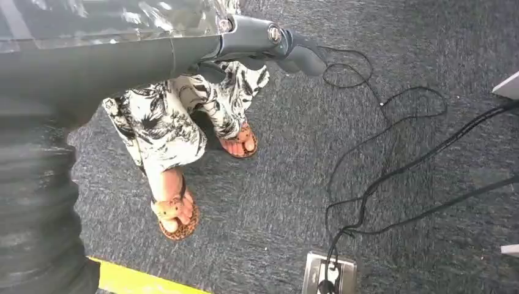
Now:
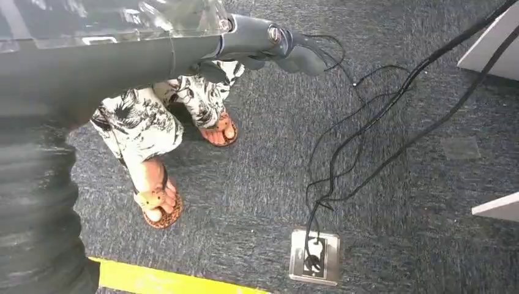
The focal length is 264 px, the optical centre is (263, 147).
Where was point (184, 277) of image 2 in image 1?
[192, 290]
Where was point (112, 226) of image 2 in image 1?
[124, 231]
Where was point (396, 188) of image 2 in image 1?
[419, 217]
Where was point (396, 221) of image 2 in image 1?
[417, 252]
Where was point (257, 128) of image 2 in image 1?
[278, 142]
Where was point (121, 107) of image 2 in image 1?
[149, 118]
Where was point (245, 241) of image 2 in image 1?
[258, 258]
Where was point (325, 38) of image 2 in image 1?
[353, 54]
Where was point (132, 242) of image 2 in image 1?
[143, 249]
